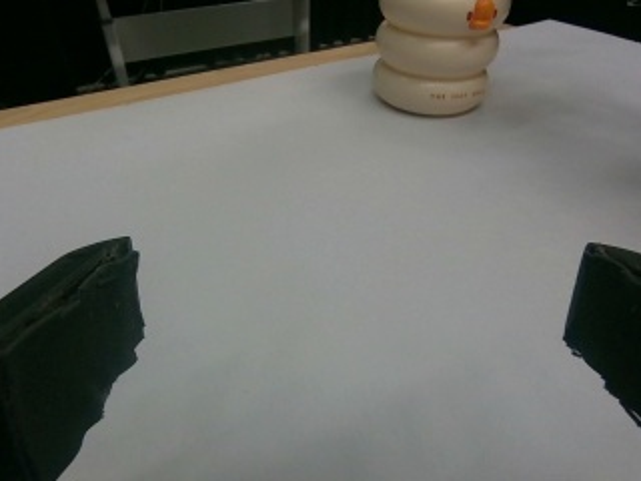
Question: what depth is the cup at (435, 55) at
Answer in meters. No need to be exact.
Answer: 0.34 m

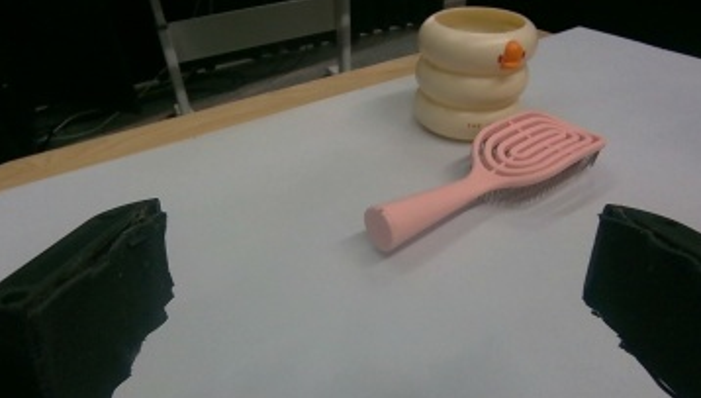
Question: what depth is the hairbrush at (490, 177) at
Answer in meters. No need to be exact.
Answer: 0.32 m

